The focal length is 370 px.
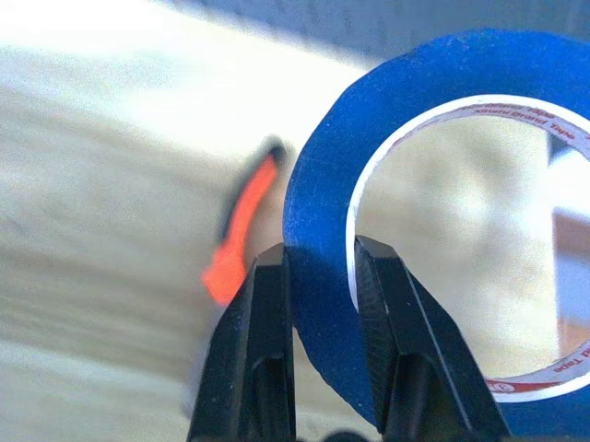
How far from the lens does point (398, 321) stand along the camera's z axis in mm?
67

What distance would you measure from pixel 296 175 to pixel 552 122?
78 millimetres

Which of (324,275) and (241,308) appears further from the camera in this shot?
(324,275)

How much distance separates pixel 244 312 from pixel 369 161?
5.6cm

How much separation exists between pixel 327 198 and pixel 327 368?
0.04 meters

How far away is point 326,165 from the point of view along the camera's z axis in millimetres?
102

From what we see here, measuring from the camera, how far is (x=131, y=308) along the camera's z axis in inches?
7.27

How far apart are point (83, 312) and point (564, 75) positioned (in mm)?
216

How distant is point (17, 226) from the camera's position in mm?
185

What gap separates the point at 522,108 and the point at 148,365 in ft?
0.62

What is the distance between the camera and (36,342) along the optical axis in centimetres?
17.3

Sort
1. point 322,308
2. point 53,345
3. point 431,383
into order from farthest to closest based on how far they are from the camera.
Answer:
point 53,345 > point 322,308 > point 431,383

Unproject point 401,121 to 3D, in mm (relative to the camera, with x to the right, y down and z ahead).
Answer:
(32, -29, 104)

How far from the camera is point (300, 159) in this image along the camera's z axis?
0.10m

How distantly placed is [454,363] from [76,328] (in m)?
0.18

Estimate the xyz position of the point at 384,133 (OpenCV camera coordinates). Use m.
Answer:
(0.027, -0.025, 0.104)

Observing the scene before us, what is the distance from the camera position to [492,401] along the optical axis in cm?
5.7

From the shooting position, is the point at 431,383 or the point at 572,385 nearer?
the point at 431,383

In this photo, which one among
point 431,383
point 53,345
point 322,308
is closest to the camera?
point 431,383

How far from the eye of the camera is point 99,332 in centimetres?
17.9

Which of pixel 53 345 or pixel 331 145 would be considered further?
pixel 53 345

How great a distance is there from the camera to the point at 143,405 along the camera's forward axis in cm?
17.4

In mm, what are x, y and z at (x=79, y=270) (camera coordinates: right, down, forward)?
(-108, 25, 185)
